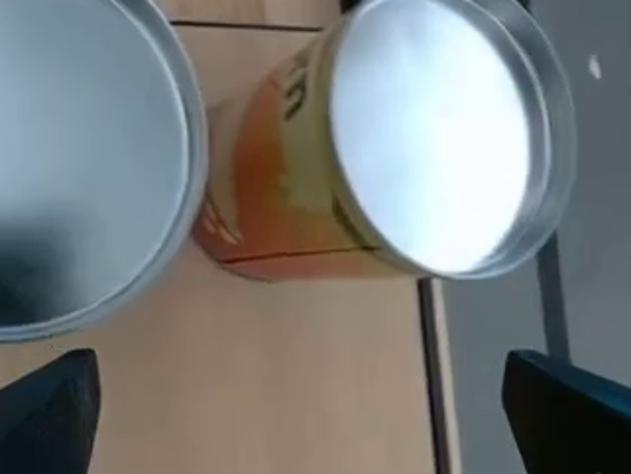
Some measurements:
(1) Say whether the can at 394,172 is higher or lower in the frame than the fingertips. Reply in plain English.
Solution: The can at 394,172 is higher in the frame.
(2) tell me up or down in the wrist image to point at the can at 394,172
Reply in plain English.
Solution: Go up.
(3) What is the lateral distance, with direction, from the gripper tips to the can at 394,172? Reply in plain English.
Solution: 1.9 centimeters to the right.
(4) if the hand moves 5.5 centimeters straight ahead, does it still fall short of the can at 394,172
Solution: no
